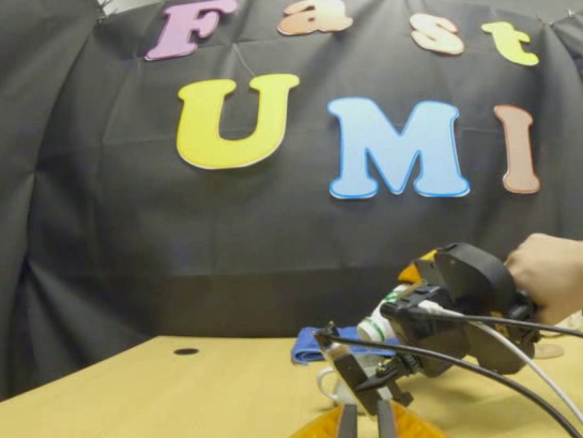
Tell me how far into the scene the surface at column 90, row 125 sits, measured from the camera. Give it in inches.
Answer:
38.1 in.
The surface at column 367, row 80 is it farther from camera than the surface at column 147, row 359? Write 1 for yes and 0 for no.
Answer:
1
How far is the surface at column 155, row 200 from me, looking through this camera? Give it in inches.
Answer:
35.5 in.
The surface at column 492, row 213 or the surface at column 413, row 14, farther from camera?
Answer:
The surface at column 413, row 14.
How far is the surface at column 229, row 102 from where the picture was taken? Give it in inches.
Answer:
37.8 in.
